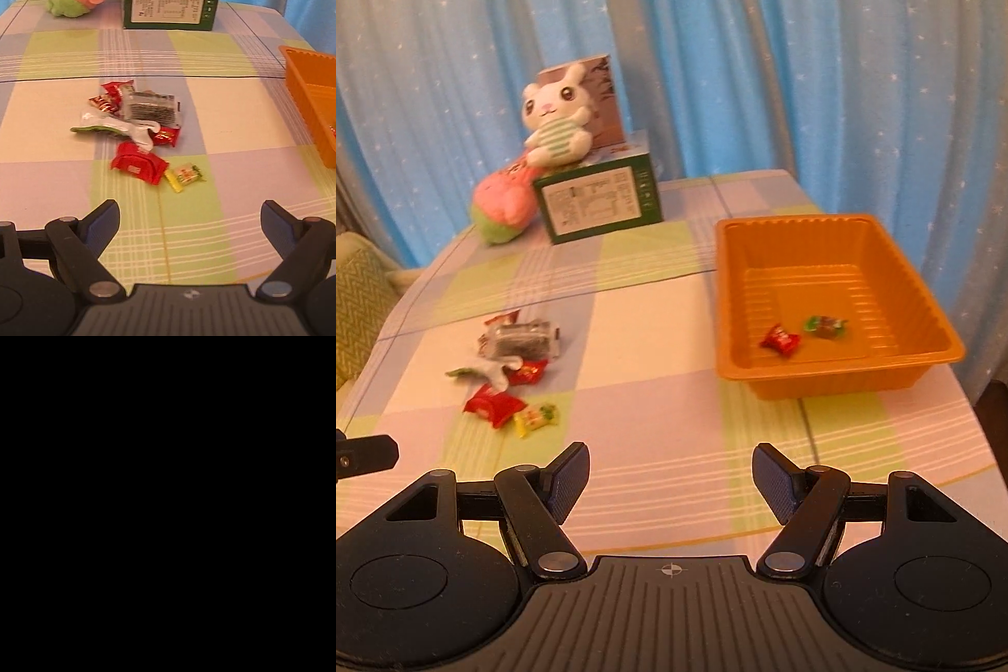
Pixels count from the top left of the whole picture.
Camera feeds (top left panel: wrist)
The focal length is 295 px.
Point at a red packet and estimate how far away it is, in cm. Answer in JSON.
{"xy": [138, 162], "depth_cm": 34.0}
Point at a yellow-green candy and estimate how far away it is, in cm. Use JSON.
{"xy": [184, 177], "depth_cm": 35.1}
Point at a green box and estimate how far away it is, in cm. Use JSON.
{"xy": [171, 3], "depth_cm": 58.8}
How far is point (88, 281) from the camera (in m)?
0.062
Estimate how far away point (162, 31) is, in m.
0.622
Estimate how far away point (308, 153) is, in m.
0.432
